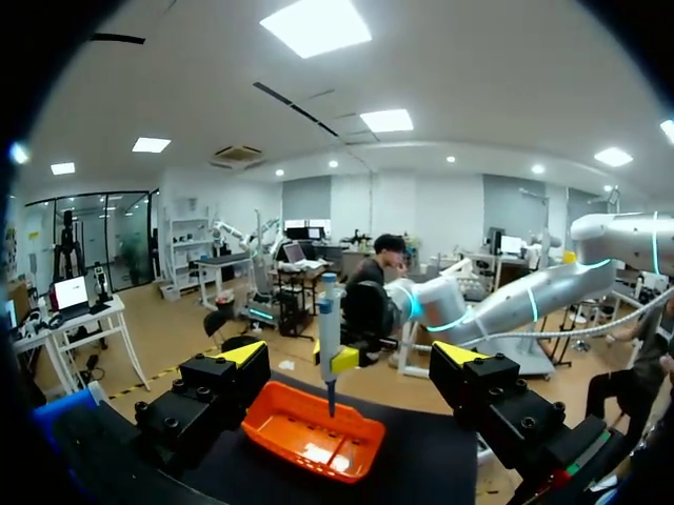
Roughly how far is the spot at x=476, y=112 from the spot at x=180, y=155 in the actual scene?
Approx. 15 feet
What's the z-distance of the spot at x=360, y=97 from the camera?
Approx. 6 feet
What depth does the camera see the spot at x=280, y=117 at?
Approx. 7 feet
